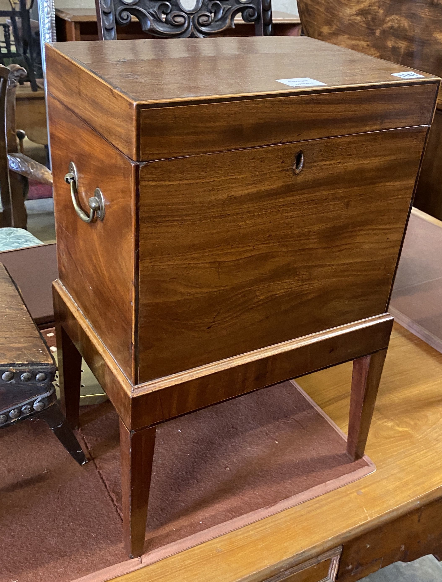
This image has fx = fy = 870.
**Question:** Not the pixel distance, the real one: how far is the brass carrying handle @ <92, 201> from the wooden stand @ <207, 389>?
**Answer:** Looks like 33 centimeters.

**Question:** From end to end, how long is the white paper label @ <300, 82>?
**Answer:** Approximately 7 centimeters.

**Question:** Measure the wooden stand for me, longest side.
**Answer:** Around 50 centimeters, longest side.

